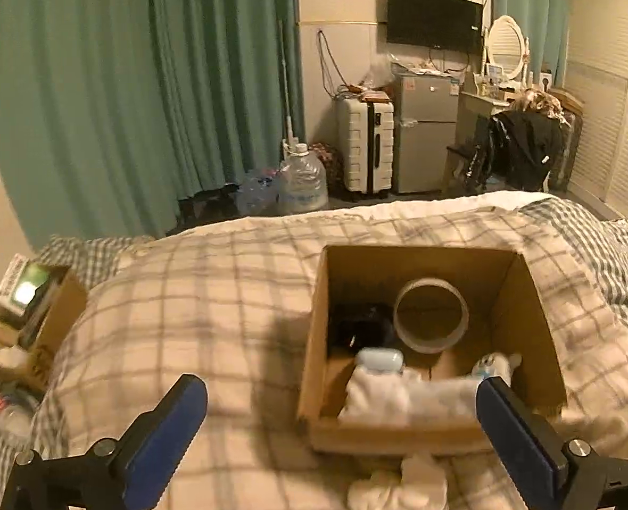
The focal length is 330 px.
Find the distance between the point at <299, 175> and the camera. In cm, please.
166.7
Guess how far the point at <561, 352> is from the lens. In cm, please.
30.0
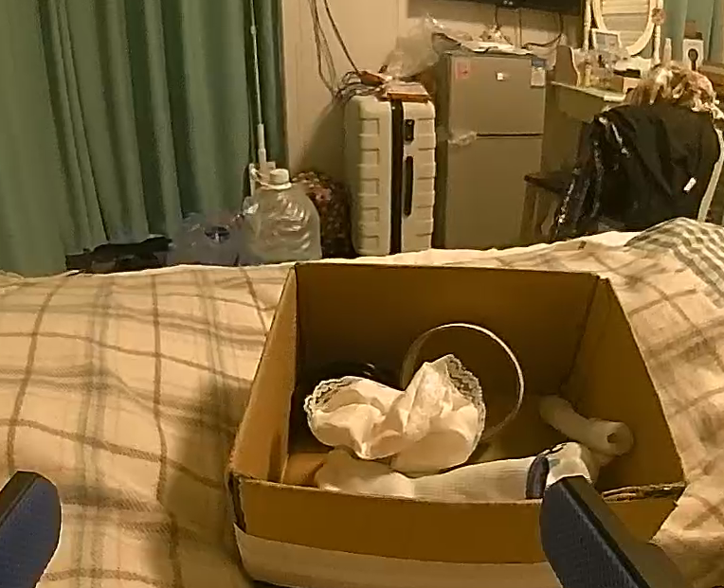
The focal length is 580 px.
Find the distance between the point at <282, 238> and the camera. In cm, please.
177.1
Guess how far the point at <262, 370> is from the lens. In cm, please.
30.0
